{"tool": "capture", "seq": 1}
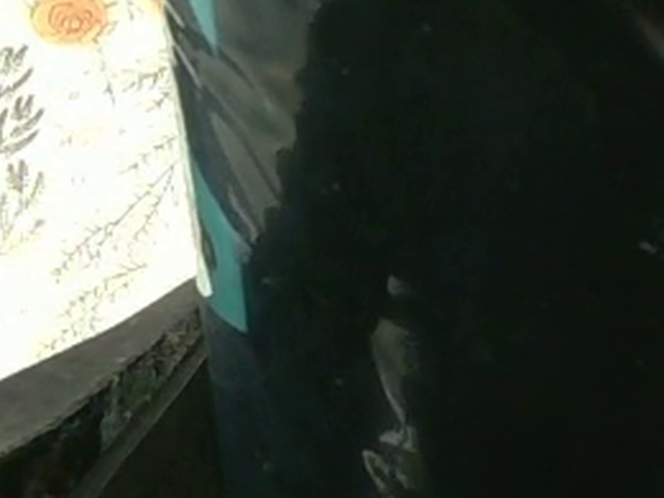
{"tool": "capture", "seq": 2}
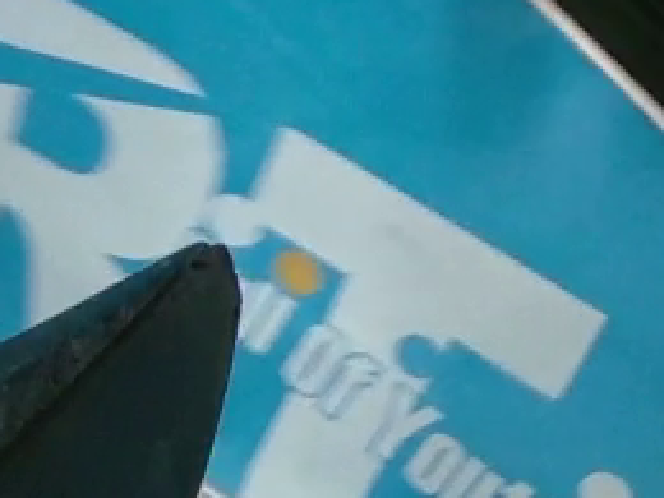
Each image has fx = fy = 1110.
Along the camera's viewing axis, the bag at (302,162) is 25.2 centimeters out.
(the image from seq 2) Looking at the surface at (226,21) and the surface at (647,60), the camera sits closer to the surface at (647,60).
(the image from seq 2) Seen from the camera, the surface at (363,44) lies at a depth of 23.3 centimeters.
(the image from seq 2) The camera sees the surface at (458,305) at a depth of 24.8 centimeters.
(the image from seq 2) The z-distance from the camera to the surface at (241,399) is 28.2 centimeters.
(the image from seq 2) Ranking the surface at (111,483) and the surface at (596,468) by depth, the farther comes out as the surface at (596,468).
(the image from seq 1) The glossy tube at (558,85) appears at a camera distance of 5.7 centimeters.
